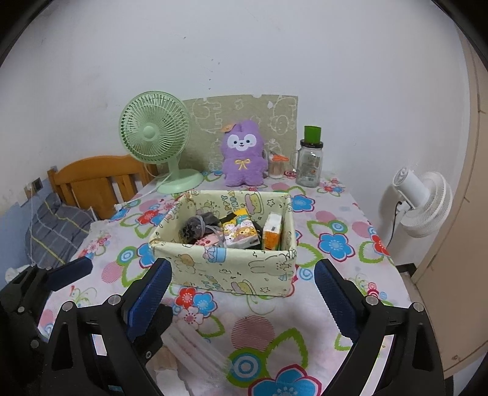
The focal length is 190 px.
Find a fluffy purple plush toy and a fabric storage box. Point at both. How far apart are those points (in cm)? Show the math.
Fluffy purple plush toy: pixel (244, 165), depth ≈ 55.3 cm
Fabric storage box: pixel (261, 273), depth ≈ 22.6 cm
Gap across the image ≈ 21.1 cm
Depth gap = 55.3 − 22.6 = 32.7 cm
Straight-line distance = √(gap across the image² + depth gap²) = √(21.1² + 32.7²) = 38.9 cm
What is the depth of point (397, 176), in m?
0.53
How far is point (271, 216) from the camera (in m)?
0.30
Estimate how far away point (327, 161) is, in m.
0.65
